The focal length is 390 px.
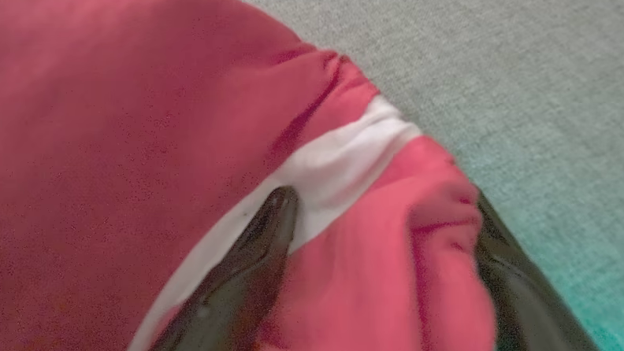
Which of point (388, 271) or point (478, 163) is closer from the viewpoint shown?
point (388, 271)

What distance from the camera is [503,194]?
0.093 metres

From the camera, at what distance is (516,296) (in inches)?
2.67

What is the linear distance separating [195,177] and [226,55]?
0.034 m

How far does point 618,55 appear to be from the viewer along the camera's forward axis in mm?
102

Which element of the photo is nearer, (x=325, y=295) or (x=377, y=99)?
(x=325, y=295)

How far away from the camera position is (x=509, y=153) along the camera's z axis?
0.097 metres

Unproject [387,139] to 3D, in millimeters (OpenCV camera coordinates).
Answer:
(20, -9, 100)

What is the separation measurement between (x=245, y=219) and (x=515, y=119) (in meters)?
0.078

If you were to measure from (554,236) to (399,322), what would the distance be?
1.73 inches

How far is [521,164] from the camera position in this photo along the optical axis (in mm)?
95

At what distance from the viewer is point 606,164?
3.47 inches

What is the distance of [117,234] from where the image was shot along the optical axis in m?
0.099

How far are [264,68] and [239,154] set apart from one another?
0.026m

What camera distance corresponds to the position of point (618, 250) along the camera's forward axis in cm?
7.9

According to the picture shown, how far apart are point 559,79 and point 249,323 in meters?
0.105

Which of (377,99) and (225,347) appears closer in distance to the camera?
(225,347)

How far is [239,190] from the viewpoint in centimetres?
10.7

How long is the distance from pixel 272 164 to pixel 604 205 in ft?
0.279

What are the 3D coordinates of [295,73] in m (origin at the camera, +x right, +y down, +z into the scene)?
(-0.004, -0.029, 0.112)

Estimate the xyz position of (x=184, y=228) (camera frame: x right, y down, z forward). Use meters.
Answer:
(-0.032, 0.013, 0.104)
